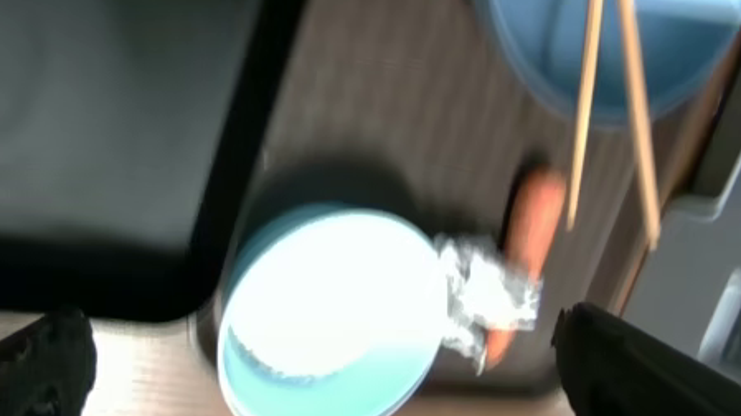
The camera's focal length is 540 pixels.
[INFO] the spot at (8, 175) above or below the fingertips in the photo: above
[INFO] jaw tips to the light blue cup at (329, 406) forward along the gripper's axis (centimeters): 12.8
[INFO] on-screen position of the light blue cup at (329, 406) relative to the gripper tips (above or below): below
